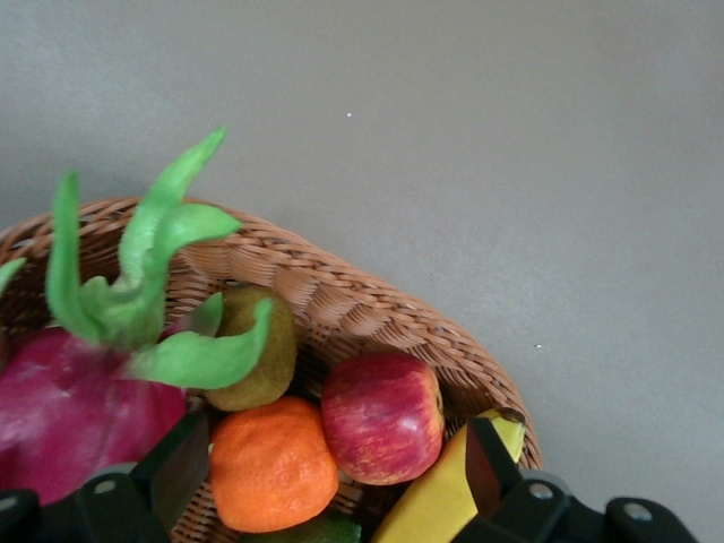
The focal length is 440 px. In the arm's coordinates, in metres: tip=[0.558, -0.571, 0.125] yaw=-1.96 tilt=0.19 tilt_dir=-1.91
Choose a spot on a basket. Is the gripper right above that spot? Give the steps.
Basket: at (351, 313)
Spot straight below the gripper: (321, 384)
Error right in the picture: about 0.018 m
Error up in the picture: about 0.035 m
Picture right, in the arm's axes = (cos(yaw), sin(yaw)) = (cos(-1.96), sin(-1.96)) = (-0.379, -0.925)
Picture up, in the arm's axes = (-sin(yaw), cos(yaw)) = (0.925, -0.379)
Move = error right * picture right + error up * picture up = 0.018 * (-0.379, -0.925) + 0.035 * (0.925, -0.379) = (0.026, -0.030) m
Target = tip + move = (0.558, -0.571) + (0.026, -0.030) = (0.584, -0.601) m
Length of the move = sqrt(0.026^2 + (-0.030)^2) = 0.040 m
Lined up (within 0.02 m)? 0.040 >= 0.02, so no
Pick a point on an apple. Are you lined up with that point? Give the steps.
Apple: at (382, 419)
Spot straight below the gripper: (321, 384)
Error right in the picture: about 0.026 m
Error up in the picture: about -0.012 m
Picture right, in the arm's axes = (cos(yaw), sin(yaw)) = (cos(-1.96), sin(-1.96)) = (-0.379, -0.925)
Picture up, in the arm's axes = (-sin(yaw), cos(yaw)) = (0.925, -0.379)
Move = error right * picture right + error up * picture up = 0.026 * (-0.379, -0.925) + (-0.012) * (0.925, -0.379) = (-0.021, -0.020) m
Target = tip + move = (0.558, -0.571) + (-0.021, -0.020) = (0.537, -0.591) m
Length of the move = sqrt((-0.021)^2 + (-0.020)^2) = 0.029 m
Lined up (within 0.02 m)? 0.029 >= 0.02, so no
